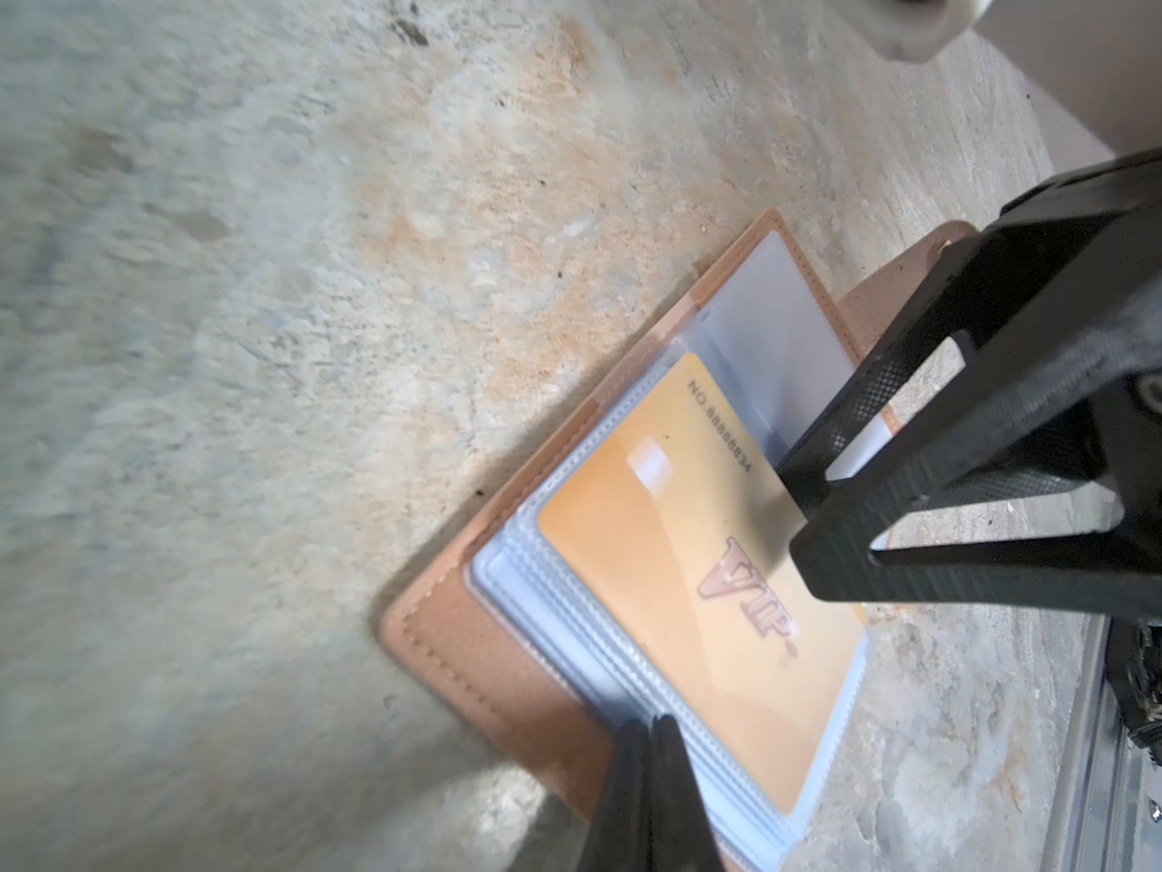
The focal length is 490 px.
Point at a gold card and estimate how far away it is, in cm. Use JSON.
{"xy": [675, 519], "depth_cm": 10.4}
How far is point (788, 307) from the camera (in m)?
0.16
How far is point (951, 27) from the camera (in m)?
0.09
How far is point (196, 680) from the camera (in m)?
0.07
